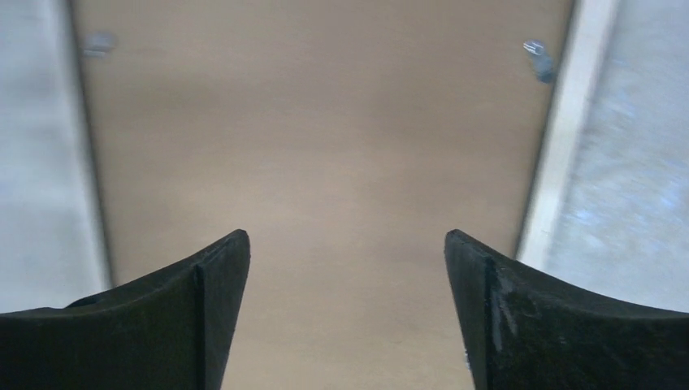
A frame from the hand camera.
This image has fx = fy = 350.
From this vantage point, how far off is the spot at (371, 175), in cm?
23.2 cm
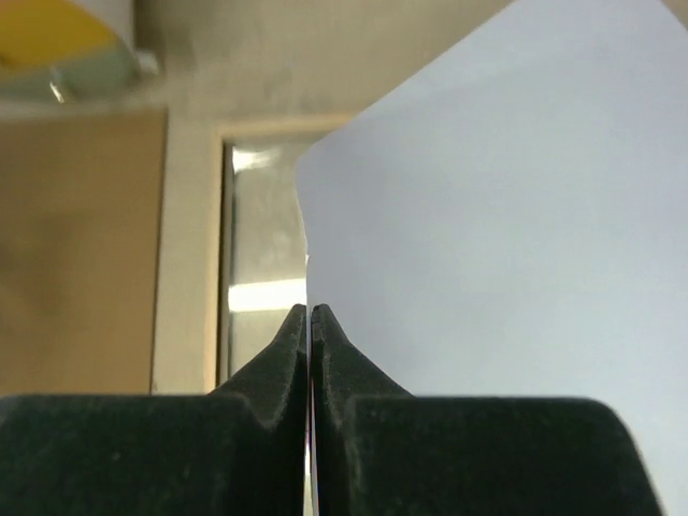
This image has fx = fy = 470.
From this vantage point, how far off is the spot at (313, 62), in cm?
44.3 cm
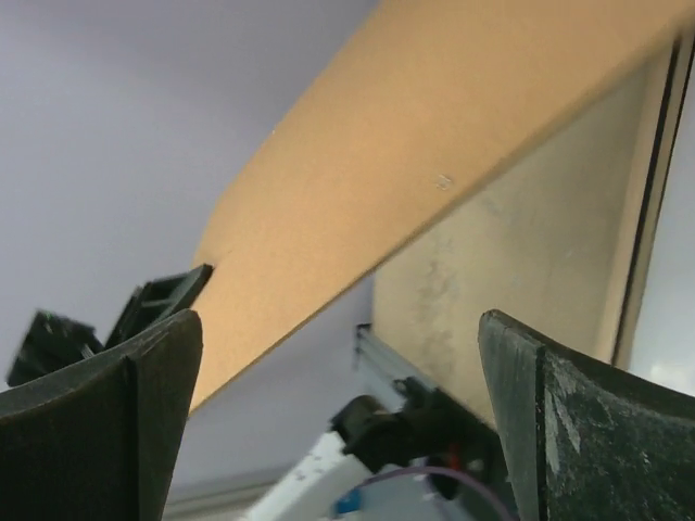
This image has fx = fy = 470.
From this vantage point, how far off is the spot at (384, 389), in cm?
76.0 cm
